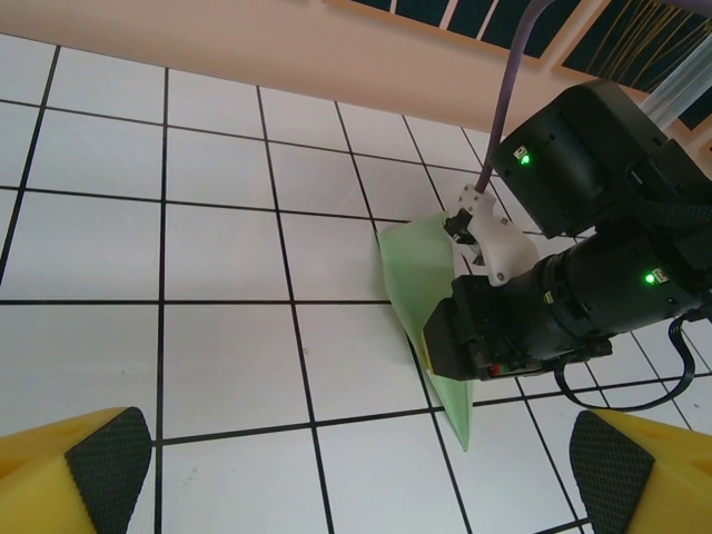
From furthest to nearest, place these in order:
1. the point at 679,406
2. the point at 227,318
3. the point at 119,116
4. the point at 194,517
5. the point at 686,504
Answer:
1. the point at 679,406
2. the point at 119,116
3. the point at 227,318
4. the point at 194,517
5. the point at 686,504

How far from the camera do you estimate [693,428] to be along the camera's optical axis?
1.475 feet

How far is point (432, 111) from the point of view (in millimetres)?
626

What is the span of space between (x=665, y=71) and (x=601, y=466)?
82.2cm

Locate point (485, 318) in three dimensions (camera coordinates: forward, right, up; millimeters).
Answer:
(281, 84, -31)

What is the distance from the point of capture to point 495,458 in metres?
0.346

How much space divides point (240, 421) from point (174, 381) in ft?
0.170

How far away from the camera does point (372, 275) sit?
1.350 feet

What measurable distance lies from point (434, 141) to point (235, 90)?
10.36 inches

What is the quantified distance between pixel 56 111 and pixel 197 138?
0.393 ft

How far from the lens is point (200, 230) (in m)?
0.370

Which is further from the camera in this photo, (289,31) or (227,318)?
(289,31)

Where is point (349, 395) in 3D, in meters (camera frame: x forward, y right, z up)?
(0.332, -0.003, -0.095)

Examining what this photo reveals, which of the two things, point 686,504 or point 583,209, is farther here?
point 583,209

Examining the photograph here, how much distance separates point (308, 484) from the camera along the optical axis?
0.933 ft

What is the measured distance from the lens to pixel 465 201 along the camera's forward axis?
31.5 cm

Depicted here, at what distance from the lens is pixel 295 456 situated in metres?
0.292

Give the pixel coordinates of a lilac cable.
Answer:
[514, 67]
